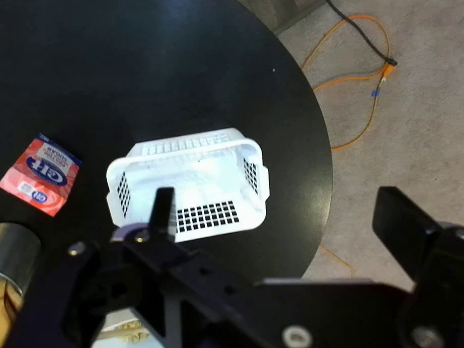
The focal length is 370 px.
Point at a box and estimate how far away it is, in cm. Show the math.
Pixel: (39, 178)
Edge pixels: (18, 159), (69, 193)
Size in the image = √((69 - 18)² + (193 - 159)²) = 61 px
Physical size ≈ 9.6 cm
Distance = focal length · physical size / size in the image = 370 · 9.6 / 61 = 58.2 cm
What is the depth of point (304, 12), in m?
1.397
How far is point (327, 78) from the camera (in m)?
1.509
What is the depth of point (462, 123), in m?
1.662
